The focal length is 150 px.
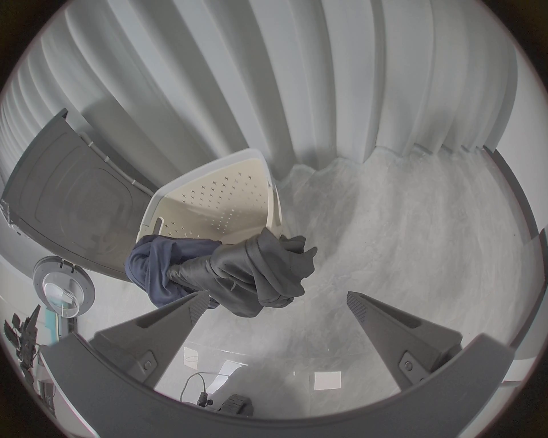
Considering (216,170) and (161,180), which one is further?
(161,180)

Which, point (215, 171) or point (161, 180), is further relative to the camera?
point (161, 180)

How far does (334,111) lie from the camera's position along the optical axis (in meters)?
0.479

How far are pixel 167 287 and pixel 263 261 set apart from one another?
0.244 metres

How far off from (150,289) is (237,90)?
1.944ft

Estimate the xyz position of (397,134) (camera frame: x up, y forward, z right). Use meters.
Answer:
(0.395, 0.503, 0.570)

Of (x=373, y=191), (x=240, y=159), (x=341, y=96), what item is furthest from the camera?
(x=373, y=191)

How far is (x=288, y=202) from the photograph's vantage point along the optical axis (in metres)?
0.668

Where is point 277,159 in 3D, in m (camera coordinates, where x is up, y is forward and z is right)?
(0.255, 0.610, 0.011)

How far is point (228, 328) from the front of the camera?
469 mm

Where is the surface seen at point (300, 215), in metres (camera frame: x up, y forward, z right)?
(0.015, 0.616, 0.108)

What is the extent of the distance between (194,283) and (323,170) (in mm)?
698

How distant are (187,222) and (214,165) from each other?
0.257 metres

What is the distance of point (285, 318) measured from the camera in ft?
1.444

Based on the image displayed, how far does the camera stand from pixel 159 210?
391 millimetres

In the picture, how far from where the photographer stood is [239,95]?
0.387m

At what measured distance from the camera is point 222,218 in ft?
1.818

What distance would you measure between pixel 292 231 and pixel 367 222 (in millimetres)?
296

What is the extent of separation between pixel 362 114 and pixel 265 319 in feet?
2.718

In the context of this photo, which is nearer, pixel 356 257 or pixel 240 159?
pixel 240 159

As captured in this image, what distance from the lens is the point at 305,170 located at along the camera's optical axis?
71.9 centimetres

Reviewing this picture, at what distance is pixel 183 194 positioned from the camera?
418 mm

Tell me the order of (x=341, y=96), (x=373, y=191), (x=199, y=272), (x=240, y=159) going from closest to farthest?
(x=199, y=272) → (x=240, y=159) → (x=341, y=96) → (x=373, y=191)
